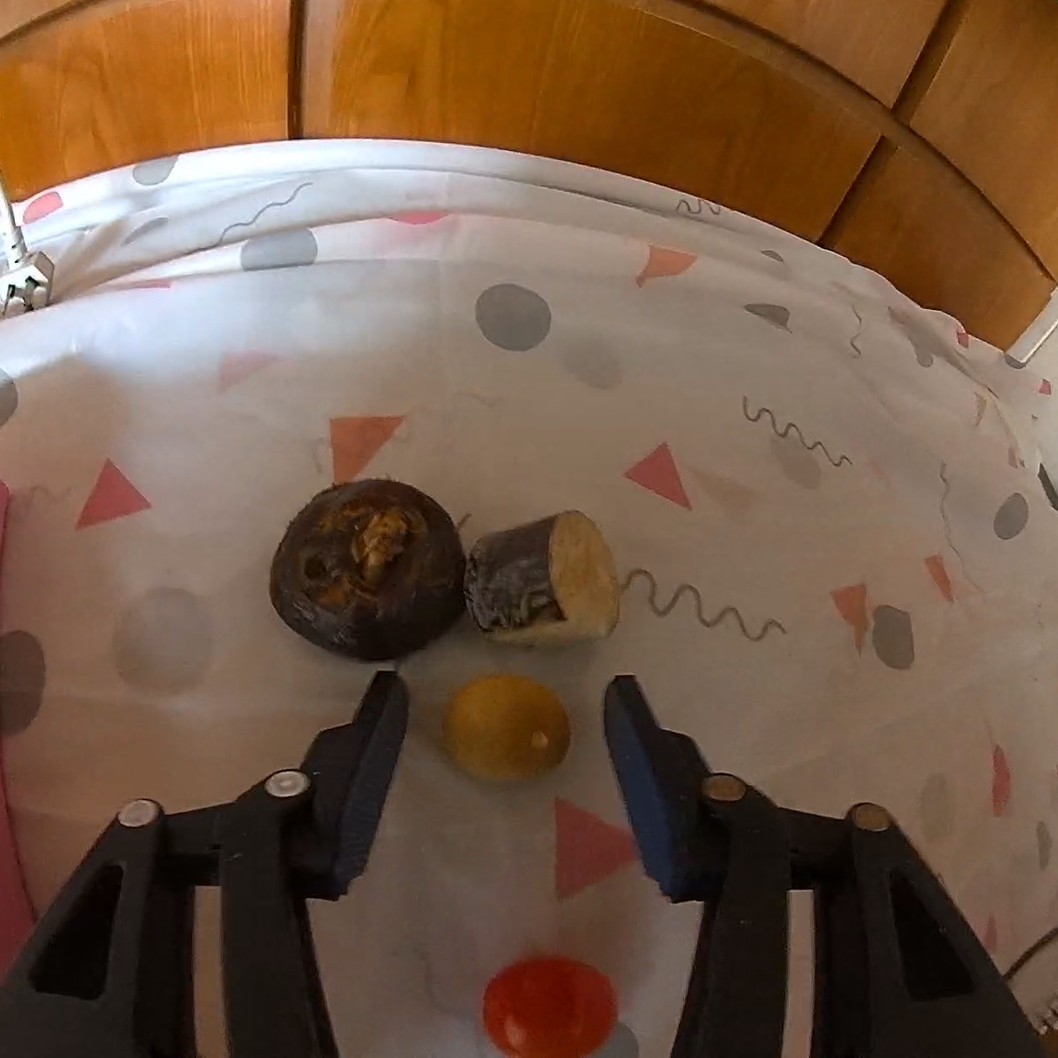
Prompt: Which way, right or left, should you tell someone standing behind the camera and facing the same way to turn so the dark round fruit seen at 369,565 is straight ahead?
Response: left

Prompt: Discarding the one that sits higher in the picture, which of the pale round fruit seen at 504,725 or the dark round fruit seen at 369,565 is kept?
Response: the pale round fruit

